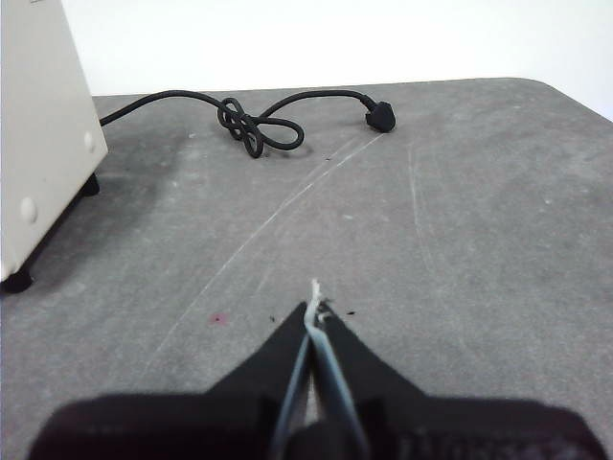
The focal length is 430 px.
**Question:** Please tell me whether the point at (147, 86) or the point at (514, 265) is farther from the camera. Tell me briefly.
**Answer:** The more distant is the point at (147, 86).

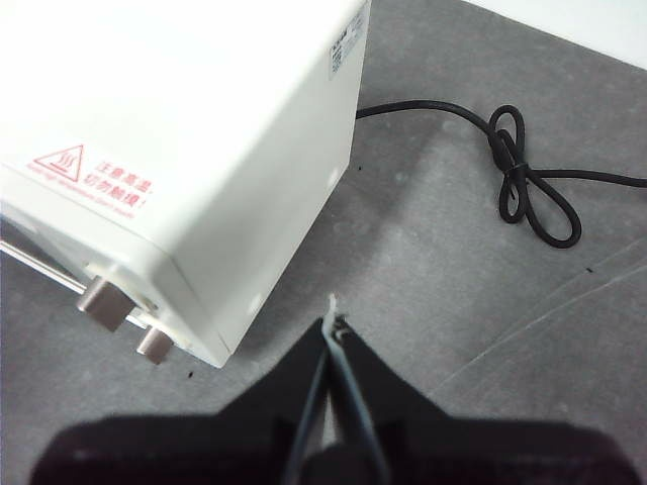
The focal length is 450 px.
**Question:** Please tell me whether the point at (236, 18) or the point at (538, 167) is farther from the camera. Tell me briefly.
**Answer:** The more distant is the point at (538, 167).

